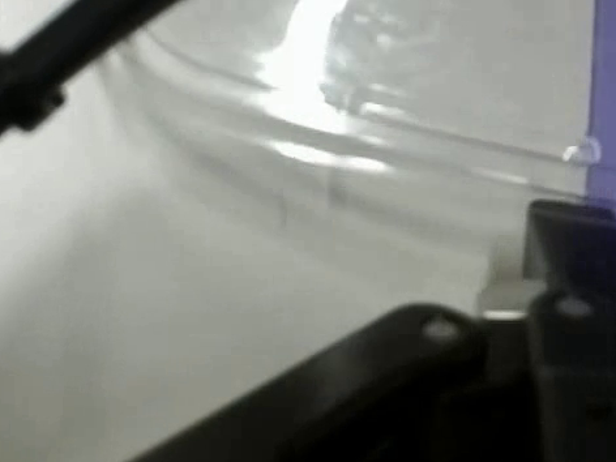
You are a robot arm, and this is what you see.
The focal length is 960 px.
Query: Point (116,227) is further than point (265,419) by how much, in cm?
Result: around 6.1 centimeters
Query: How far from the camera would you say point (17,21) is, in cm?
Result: around 16.4 centimeters
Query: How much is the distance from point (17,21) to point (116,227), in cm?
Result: around 3.8 centimeters
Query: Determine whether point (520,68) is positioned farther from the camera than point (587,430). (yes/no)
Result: yes
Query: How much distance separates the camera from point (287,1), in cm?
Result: around 17.7 centimeters
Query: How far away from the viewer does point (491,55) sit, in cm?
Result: around 18.7 centimeters
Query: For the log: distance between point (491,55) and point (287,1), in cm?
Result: around 4.2 centimeters
